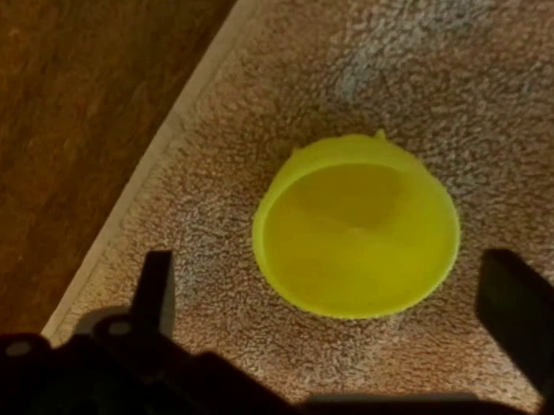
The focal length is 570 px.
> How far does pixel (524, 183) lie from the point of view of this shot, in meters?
About 0.202 meters
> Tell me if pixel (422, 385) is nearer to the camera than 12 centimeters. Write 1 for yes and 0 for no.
0
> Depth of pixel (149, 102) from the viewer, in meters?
About 0.192 meters
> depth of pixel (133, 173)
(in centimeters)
About 20.7 centimeters
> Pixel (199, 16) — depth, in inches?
About 6.9 inches
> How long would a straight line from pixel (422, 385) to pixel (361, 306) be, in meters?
About 0.081 meters
